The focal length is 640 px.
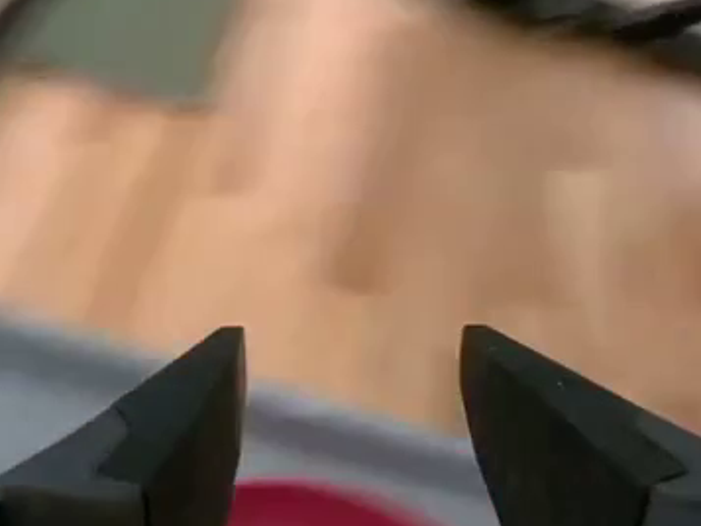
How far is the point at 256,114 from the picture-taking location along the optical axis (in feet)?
1.410

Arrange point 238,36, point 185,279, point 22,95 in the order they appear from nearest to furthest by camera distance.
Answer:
1. point 185,279
2. point 22,95
3. point 238,36

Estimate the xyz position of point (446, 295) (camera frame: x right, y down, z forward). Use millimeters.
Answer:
(57, 19, 390)

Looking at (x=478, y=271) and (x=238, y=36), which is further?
(x=238, y=36)

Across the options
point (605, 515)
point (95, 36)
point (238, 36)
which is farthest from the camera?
point (238, 36)

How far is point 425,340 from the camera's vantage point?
0.366 metres

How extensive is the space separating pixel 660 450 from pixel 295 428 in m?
0.257

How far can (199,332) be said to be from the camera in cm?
32.7

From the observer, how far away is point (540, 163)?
19.19 inches

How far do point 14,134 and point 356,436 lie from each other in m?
0.264

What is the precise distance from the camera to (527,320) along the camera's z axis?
39.8 centimetres

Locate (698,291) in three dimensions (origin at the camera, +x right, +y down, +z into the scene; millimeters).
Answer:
(239, 19, 456)

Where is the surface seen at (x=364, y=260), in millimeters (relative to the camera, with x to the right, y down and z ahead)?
(7, -2, 387)

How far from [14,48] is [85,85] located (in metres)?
0.054

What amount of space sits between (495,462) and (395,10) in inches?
20.39

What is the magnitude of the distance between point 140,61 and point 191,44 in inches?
1.63

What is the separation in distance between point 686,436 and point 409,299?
1.013 ft

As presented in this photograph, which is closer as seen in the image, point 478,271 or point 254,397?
point 254,397

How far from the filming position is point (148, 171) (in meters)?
0.376

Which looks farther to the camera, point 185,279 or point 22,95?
point 22,95

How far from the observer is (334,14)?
0.520m

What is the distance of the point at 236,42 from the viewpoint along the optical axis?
464mm

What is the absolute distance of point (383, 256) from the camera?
392mm
